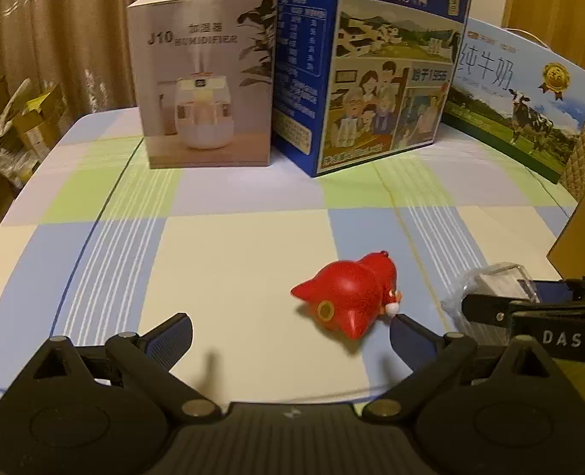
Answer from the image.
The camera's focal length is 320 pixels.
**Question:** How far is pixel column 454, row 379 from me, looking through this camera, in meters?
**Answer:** approx. 0.072 meters

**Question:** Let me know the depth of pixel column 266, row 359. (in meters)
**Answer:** approx. 0.184 meters

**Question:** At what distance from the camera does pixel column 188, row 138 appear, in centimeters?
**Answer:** approx. 29.6 centimeters

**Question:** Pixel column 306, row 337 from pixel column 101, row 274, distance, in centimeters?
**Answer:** approx. 16.2 centimeters

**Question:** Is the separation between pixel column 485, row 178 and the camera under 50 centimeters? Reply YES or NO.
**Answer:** YES

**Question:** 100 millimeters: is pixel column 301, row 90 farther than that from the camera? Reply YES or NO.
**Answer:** YES

